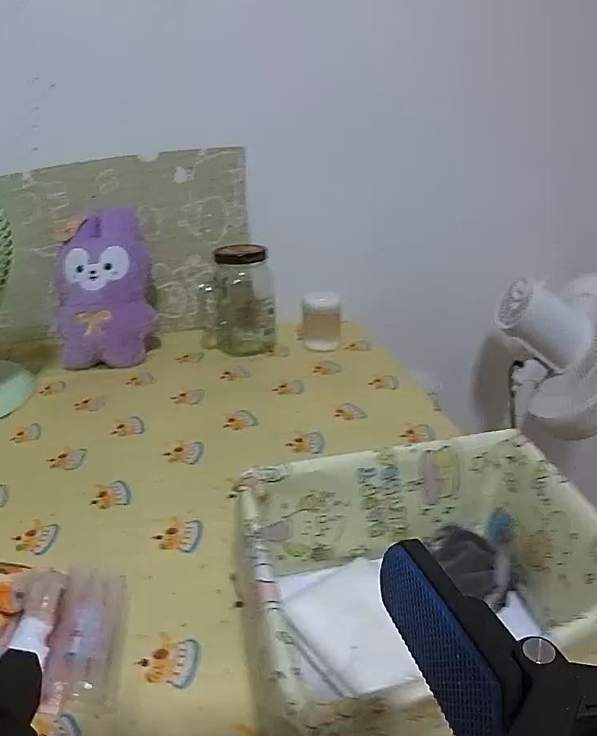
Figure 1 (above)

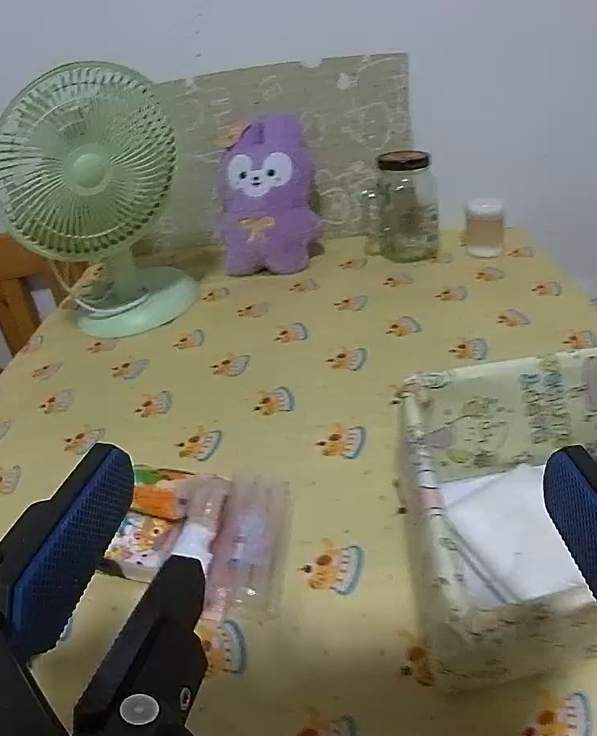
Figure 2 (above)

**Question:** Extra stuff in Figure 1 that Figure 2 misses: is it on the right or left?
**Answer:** Right

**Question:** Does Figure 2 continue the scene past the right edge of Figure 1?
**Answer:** No

